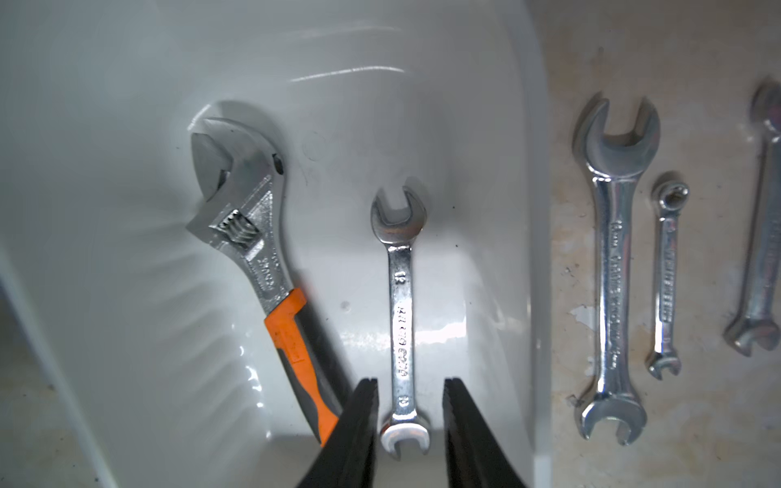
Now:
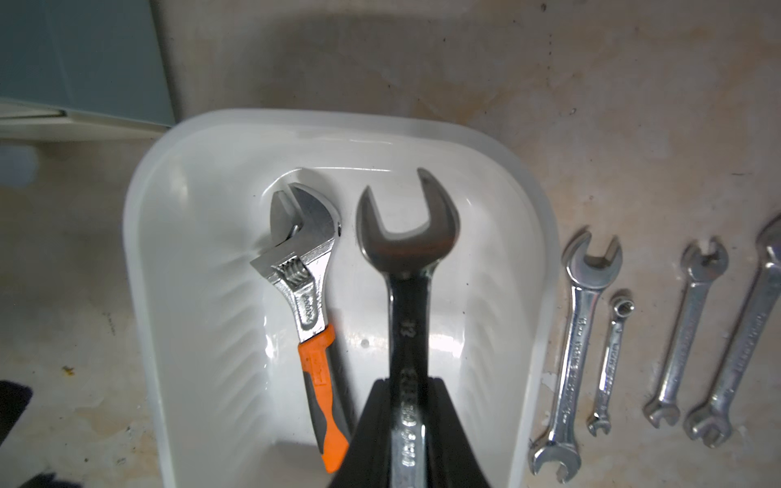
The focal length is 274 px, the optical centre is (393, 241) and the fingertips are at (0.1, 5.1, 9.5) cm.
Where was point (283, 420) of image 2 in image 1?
[276, 410]
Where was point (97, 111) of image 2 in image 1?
out of view
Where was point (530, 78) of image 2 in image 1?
out of view
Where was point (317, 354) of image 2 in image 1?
[286, 325]
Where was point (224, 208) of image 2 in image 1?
[135, 163]
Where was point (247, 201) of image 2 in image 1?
[166, 153]
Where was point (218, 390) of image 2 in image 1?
[171, 380]
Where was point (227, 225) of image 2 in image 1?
[143, 184]
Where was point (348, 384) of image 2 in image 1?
[334, 356]
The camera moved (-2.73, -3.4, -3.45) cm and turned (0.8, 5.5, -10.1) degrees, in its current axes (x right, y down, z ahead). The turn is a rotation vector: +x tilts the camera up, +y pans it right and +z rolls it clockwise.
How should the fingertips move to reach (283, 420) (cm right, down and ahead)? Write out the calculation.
Match in image 1: (276, 410)
Lens distortion: small
Corrected for the turn = (276, 410) rotated by (-0.8, -5.5, 10.1) degrees = (212, 397)
Disparity in x = 212 - 283 = -71 px
Pixels from centre = 212 - 393 = -181 px
Depth = (focal length * move right - pixels from centre * move ahead) / disparity = (274 * (-2.73) - (-181) * (-3.45)) / (-71) = (-748.02 - 624.45) / (-71) = -1372.47 / (-71) = 19.3 cm
Right of the camera ≈ -7.8 cm
Down from the camera ≈ 11.8 cm
From the fingertips = (right, down, depth) - fingertips = (-7.8, 11.8, 19.3) - (0.1, 5.1, 9.5) = (-7.9, 6.7, 9.8) cm
Between the fingers? no
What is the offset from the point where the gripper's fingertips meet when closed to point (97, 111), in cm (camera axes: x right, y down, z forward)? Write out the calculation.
Match in image 1: out of view, so can't triangulate
Depth ≈ 10.8 cm
Right of the camera ≈ -11.7 cm
Down from the camera ≈ -4.8 cm
From the fingertips = (right, down, depth) - fingertips = (-11.7, -4.8, 10.8) - (0.1, 5.1, 9.5) = (-11.8, -9.9, 1.3) cm
Between the fingers? no
